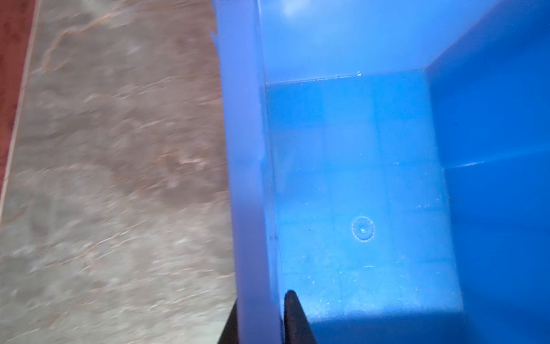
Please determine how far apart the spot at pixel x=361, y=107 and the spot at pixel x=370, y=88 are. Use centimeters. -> About 1.6 cm
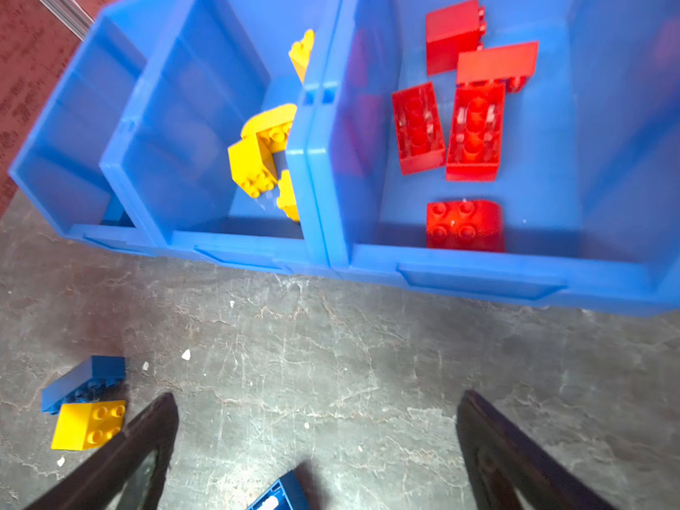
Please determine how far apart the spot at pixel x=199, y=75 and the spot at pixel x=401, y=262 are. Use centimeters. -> About 22.7 cm
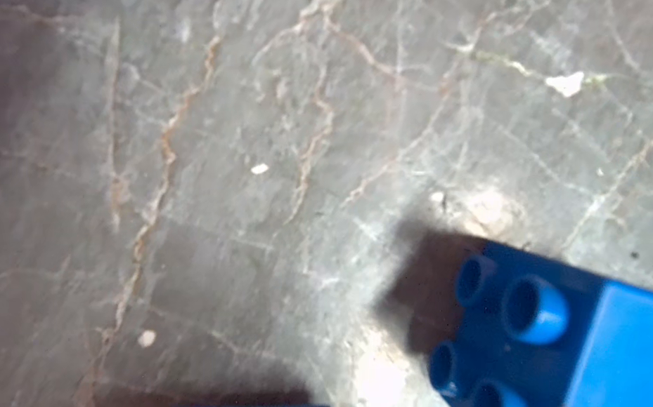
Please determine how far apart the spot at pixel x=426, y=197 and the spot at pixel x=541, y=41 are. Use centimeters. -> About 3.6 cm
